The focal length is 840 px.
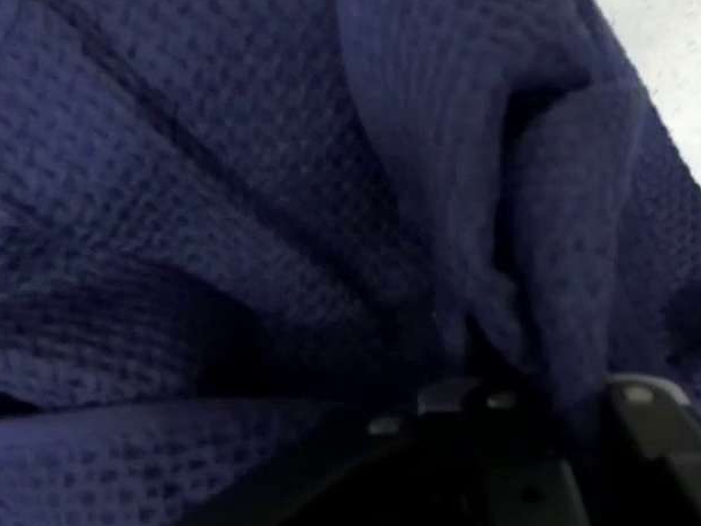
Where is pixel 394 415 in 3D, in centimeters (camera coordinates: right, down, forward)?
(0.7, 2.3, 12.4)

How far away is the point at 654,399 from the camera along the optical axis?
127 mm

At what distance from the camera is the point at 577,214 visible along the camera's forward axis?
123mm

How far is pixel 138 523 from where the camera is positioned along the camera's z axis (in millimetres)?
133

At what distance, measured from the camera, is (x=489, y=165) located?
12.7cm

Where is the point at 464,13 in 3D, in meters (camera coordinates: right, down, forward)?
(0.017, -0.037, 0.124)

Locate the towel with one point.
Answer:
(178,157)

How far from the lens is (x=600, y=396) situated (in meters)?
0.132

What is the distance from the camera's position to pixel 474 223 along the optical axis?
12.8 cm

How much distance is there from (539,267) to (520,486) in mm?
36

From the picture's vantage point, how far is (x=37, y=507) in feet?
0.438

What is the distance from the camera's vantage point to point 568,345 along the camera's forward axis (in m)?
0.121
